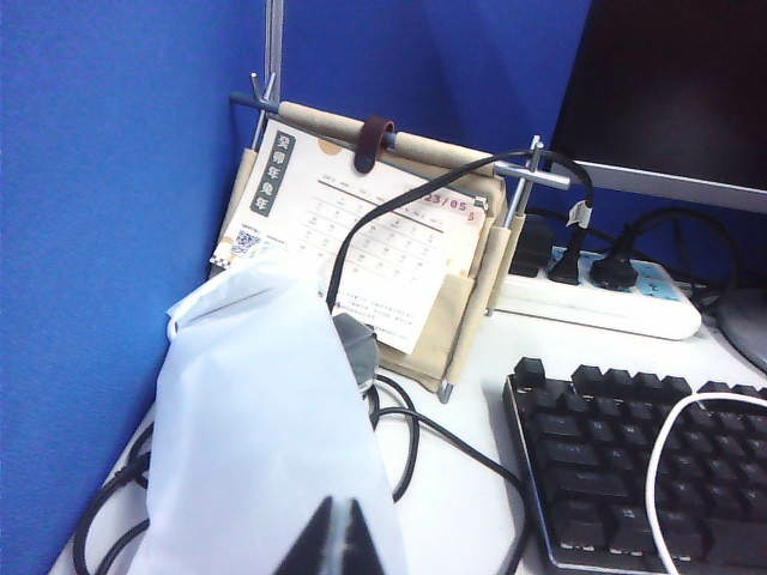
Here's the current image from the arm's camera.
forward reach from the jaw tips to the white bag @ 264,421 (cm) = 11.8
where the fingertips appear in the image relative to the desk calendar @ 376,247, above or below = below
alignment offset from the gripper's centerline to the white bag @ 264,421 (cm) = left: 4.9 and down: 8.9
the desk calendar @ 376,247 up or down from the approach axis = down
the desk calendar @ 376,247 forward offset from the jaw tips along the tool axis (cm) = 27.1
